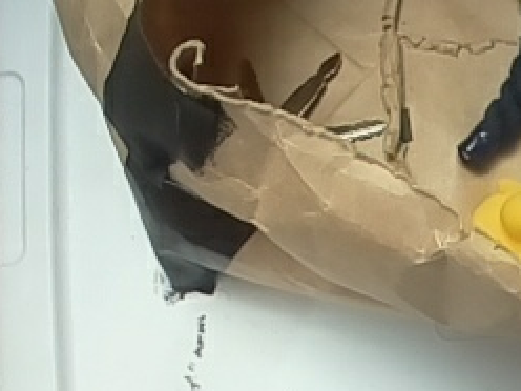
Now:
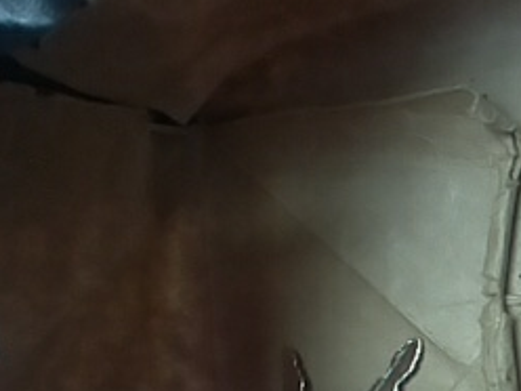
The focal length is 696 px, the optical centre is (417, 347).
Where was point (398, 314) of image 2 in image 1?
[326, 39]
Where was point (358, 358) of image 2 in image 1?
[296, 66]
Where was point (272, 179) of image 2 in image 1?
out of view
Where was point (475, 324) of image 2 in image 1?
[376, 45]
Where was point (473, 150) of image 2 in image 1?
out of view
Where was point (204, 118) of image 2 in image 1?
out of view
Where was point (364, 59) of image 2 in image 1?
out of view
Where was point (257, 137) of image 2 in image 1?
out of view
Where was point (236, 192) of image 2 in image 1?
out of view
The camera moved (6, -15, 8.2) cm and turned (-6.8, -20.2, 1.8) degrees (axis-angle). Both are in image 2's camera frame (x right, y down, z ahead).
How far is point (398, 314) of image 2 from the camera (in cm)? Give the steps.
Same point in image 1: (326, 39)
Lens distortion: small
Without the rotation = (326, 39) rotated by (6.8, 20.2, -1.8) degrees = (565, -73)
Shift in y = -73 - 314 = -387 px
Pixels from centre = -73 - 347 = -420 px
Depth = (focal length × move down - pixels from centre × move ahead) / shift = (696 × (-15) - (-420) × 8.2) / (-387) = (-10440 - (-3444)) / (-387) = -6996 / (-387) = 18.1 cm
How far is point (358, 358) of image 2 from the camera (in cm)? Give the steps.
Same point in image 1: (296, 66)
Lens distortion: small
Without the rotation = (296, 66) rotated by (6.8, 20.2, -1.8) degrees = (534, -35)
Shift in y = -35 - 358 = -393 px
Pixels from centre = -35 - 347 = -382 px
Depth = (focal length × move down - pixels from centre × move ahead) / shift = (696 × (-15) - (-382) × 8.2) / (-393) = (-10440 - (-3132.4)) / (-393) = -7307.6 / (-393) = 18.6 cm
